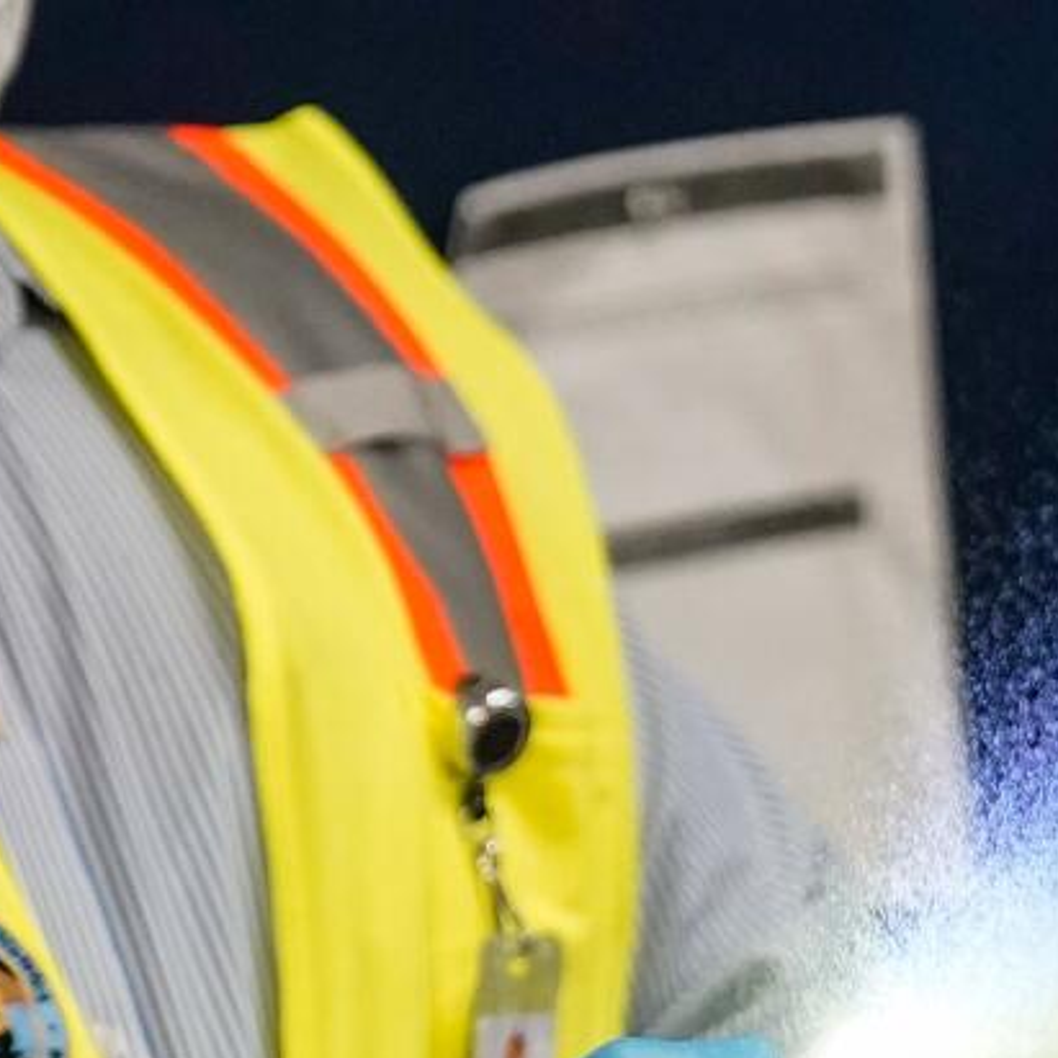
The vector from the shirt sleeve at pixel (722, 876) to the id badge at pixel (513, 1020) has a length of 0.09 m.
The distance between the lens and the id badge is 1.24 m.
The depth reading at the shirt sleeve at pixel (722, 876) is 1.30 m.
